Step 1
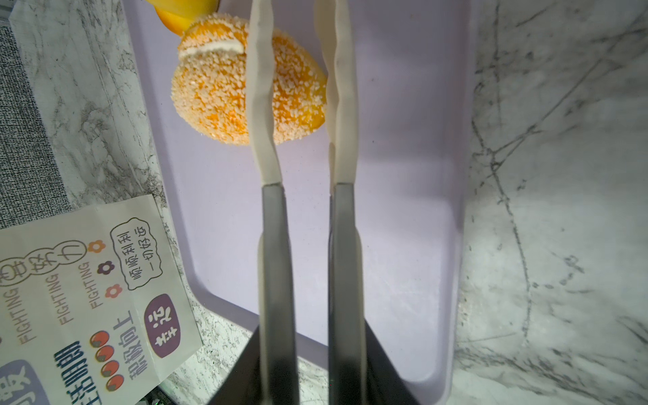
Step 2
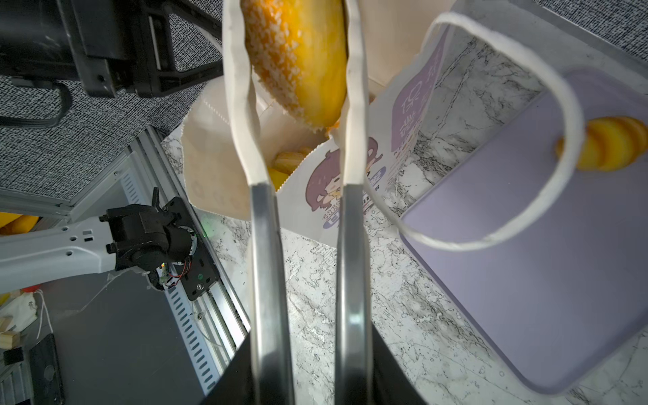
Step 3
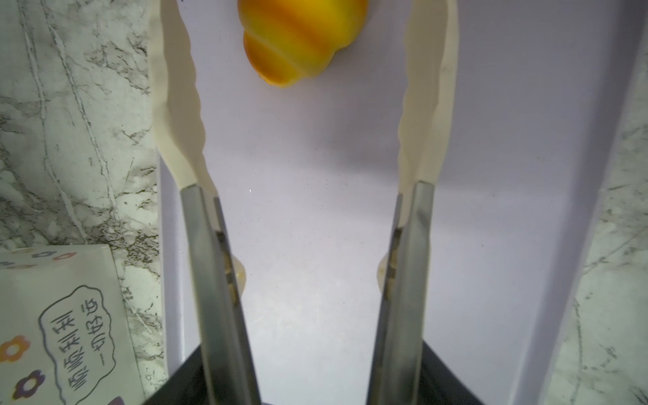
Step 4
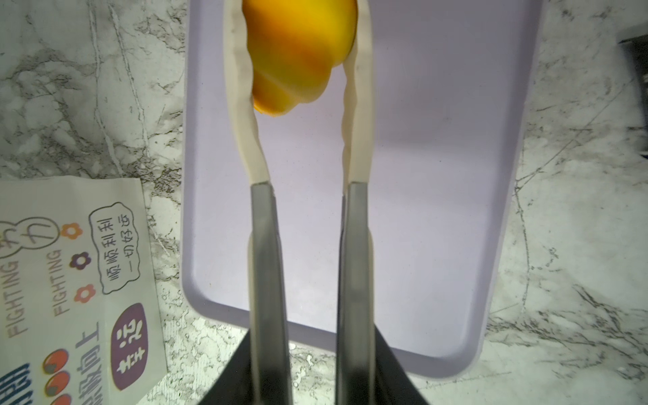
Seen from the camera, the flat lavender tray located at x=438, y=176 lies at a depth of 18 centimeters.
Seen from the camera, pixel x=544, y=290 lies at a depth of 17 centimeters.
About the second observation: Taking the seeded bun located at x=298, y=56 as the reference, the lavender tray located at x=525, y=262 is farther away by 23 centimeters.
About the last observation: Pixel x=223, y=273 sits 23 centimeters from the camera.
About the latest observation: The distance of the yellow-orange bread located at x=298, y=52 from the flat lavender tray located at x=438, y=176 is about 14 centimeters.
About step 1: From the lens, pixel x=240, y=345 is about 27 centimeters away.
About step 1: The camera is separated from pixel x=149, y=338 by 27 centimeters.
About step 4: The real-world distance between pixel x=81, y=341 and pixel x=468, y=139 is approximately 34 centimeters.
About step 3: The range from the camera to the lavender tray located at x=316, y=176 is 15 centimeters.
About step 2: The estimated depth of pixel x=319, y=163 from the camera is 15 centimeters.
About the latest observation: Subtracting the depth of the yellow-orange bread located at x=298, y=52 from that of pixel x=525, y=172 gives 8 centimeters.
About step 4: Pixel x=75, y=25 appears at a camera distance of 24 centimeters.
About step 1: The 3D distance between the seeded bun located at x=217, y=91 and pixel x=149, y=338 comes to 29 centimeters.
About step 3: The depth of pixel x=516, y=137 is 13 centimeters.
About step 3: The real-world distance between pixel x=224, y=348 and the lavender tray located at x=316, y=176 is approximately 11 centimeters.
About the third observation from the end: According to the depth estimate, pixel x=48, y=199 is 55 centimeters from the camera.
